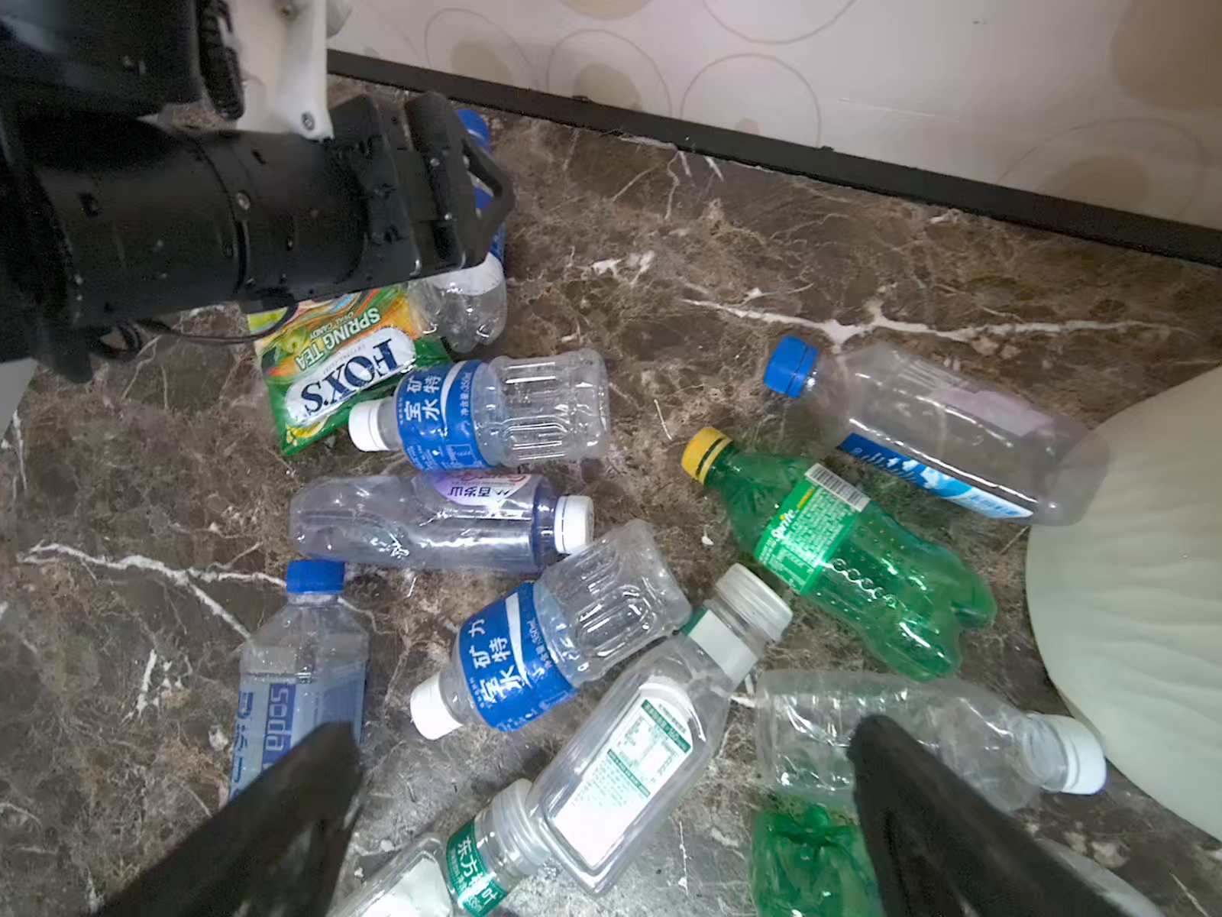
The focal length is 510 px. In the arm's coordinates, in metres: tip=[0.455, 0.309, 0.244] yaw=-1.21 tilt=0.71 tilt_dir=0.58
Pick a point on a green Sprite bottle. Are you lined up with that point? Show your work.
Green Sprite bottle: at (848, 556)
Going straight down, the gripper lands at: (663, 637)
Offset right in the picture ≈ 0.090 m
Offset up in the picture ≈ 0.037 m
Picture right, in the arm's axes = (cos(yaw), sin(yaw)) = (cos(-1.21), sin(-1.21)) = (0.353, -0.936)
Picture up, in the arm's axes = (-sin(yaw), cos(yaw)) = (0.936, 0.353)
Move = offset right * picture right + offset up * picture up = 0.090 * (0.353, -0.936) + 0.037 * (0.936, 0.353) = (0.066, -0.071) m
Target = tip + move = (0.455, 0.309) + (0.066, -0.071) = (0.521, 0.238) m
Distance to move = sqrt(0.066^2 + (-0.071)^2) = 0.097 m
Lined up (within 0.02 m)? 0.097 >= 0.02, so no
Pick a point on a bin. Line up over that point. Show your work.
Bin: at (1180, 594)
Going straight down, the gripper lands at: (663, 637)
Offset right in the picture ≈ 0.193 m
Offset up in the picture ≈ 0.021 m
Picture right, in the arm's axes = (cos(yaw), sin(yaw)) = (cos(-1.21), sin(-1.21)) = (0.353, -0.936)
Picture up, in the arm's axes = (-sin(yaw), cos(yaw)) = (0.936, 0.353)
Move = offset right * picture right + offset up * picture up = 0.193 * (0.353, -0.936) + 0.021 * (0.936, 0.353) = (0.088, -0.173) m
Target = tip + move = (0.455, 0.309) + (0.088, -0.173) = (0.543, 0.136) m
Distance to move = sqrt(0.088^2 + (-0.173)^2) = 0.194 m
Lined up already (within 0.02 m)? 0.194 >= 0.02, so no
